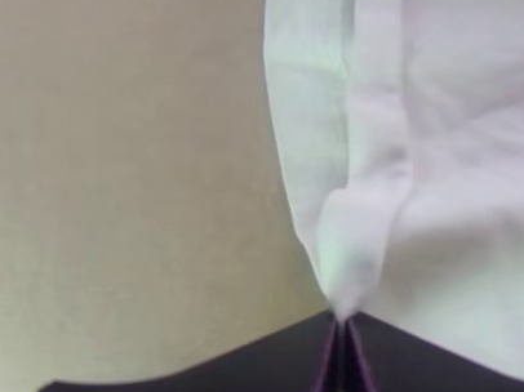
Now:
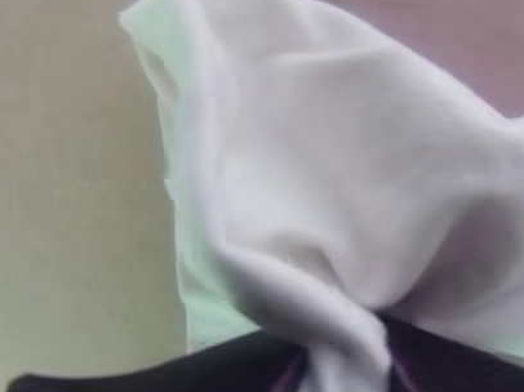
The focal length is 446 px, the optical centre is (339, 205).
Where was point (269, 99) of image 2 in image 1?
out of view
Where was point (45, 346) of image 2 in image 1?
out of view
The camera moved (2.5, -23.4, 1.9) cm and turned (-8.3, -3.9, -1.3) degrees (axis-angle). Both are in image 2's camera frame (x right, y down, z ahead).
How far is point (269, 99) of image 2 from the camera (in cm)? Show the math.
In image 1: out of view, so can't triangulate
Depth by eye ≈ 10.0 cm
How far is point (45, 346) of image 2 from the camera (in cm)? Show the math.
In image 1: out of view, so can't triangulate
Depth by eye ≈ 10.9 cm
